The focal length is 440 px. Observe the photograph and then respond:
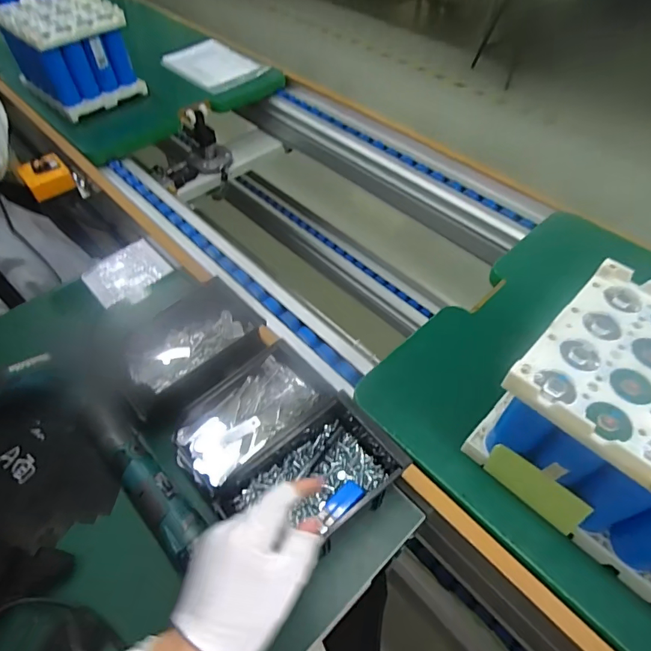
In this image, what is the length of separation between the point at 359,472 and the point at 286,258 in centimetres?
98.3

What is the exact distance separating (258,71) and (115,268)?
0.611 metres

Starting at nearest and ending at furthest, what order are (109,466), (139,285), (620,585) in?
(620,585) < (109,466) < (139,285)

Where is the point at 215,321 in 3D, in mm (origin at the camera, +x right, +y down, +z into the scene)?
(-146, -5, 582)

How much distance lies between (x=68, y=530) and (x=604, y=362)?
0.542m

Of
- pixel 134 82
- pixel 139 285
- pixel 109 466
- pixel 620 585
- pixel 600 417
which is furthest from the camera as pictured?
pixel 134 82

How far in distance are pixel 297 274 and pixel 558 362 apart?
104.8 centimetres

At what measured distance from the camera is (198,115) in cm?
93.0

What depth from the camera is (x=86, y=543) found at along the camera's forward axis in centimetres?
45.4

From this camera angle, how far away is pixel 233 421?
0.486 meters

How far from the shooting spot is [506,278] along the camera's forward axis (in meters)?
0.614

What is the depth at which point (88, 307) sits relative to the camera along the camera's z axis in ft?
2.168

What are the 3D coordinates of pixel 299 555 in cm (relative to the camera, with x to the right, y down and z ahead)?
(-1.9, 16.4, 31.6)

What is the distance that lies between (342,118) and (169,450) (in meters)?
0.776

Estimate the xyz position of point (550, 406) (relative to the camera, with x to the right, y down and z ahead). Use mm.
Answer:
(170, 61, 333)

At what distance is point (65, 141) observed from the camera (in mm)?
831

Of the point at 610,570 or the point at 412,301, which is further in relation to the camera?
the point at 412,301

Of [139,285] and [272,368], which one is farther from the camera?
[139,285]

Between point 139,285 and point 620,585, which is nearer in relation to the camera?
point 620,585

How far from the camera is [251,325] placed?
54.3 cm

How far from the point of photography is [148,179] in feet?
2.697

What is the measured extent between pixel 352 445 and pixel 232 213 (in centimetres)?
104.5

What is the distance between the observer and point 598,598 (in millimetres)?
391
